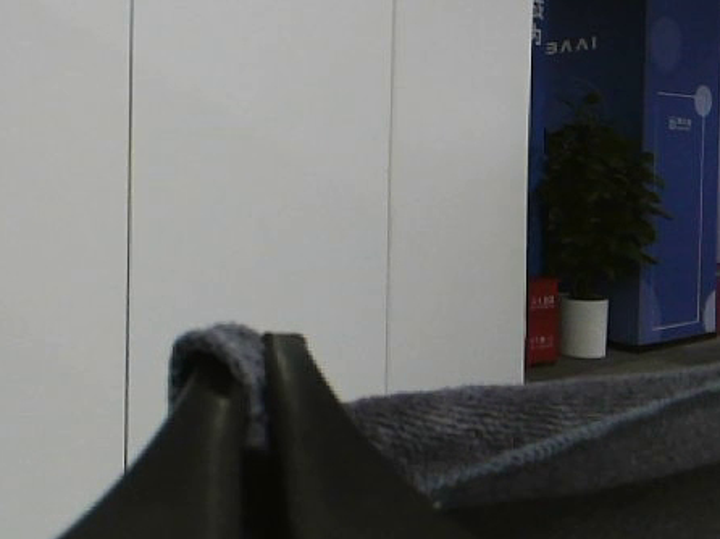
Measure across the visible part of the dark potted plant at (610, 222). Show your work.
True size ≈ 80.9 cm
Edge pixels: (544, 230), (653, 217)
Size in pixels = sqrt((653 - 544)^2 + (230 - 217)^2) = 110 px
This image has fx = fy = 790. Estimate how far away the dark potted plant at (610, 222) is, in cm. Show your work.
Distance from the camera = focal length * true size / size in pixels = 790 * 80.9 / 110 = 581.0 cm
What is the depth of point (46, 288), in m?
0.89
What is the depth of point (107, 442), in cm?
93.5
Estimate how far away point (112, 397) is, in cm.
94.1
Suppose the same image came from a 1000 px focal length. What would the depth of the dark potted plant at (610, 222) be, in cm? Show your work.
Distance from the camera = focal length * true size / size in pixels = 1000 * 80.9 / 110 = 735.5 cm
